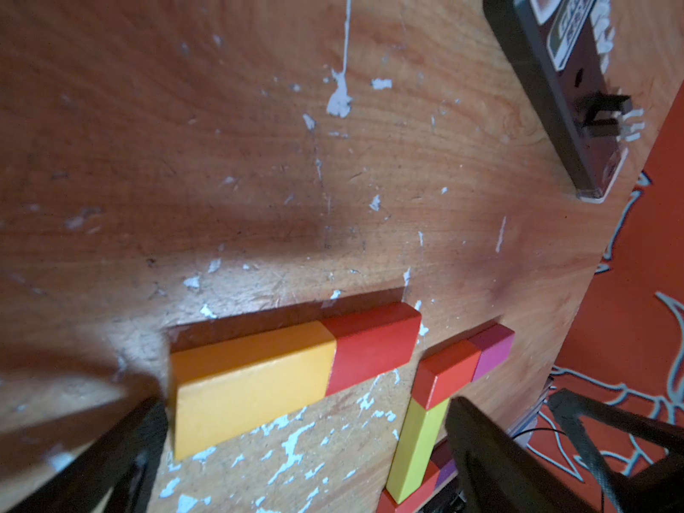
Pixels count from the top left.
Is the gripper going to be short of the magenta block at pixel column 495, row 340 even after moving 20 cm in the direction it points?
no
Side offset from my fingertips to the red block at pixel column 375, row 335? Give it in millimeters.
right by 33 mm
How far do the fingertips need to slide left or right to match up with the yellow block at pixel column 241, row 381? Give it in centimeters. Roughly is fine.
left by 2 cm
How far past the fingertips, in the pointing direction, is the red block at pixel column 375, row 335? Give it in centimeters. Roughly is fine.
about 4 cm
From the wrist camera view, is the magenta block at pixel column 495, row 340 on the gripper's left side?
no
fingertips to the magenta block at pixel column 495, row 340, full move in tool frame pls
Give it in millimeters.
right by 157 mm; down by 83 mm; forward by 117 mm
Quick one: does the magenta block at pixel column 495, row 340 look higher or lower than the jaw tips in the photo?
higher
